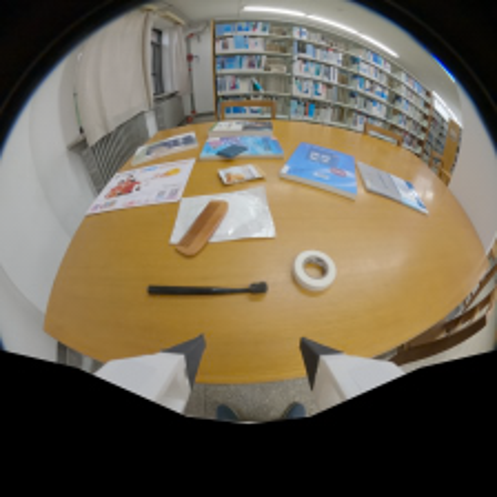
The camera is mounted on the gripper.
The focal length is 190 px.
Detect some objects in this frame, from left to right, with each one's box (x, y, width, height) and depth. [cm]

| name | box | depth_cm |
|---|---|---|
| radiator | [69, 95, 115, 98] | 132.2 |
| black toothbrush | [149, 282, 119, 13] | 25.8 |
| clear plastic bag | [171, 186, 104, 58] | 36.3 |
| brown wooden comb | [175, 200, 54, 55] | 34.0 |
| blue book | [200, 135, 84, 25] | 57.2 |
| small white packet | [217, 164, 47, 20] | 45.0 |
| wooden chair | [220, 100, 57, 20] | 105.5 |
| blue book | [280, 142, 77, 58] | 48.9 |
| white tape roll | [293, 251, 44, 40] | 26.8 |

